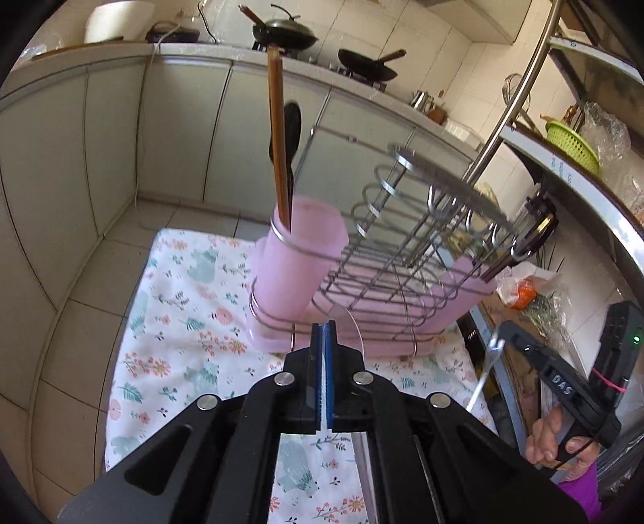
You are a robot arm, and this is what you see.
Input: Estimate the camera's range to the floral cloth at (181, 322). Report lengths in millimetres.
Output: 240 millimeters
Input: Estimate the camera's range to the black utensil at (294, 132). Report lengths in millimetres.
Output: 153 millimeters
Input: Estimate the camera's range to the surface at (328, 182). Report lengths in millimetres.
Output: 1055 millimeters
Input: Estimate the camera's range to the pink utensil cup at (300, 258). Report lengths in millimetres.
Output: 175 millimeters
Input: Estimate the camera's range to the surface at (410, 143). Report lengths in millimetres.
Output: 934 millimeters
